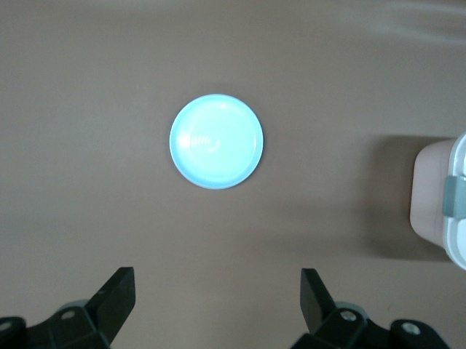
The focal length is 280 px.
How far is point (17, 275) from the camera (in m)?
0.590
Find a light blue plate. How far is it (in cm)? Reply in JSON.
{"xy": [215, 134], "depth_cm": 57.1}
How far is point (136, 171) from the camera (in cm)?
58.0
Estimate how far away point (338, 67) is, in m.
0.571
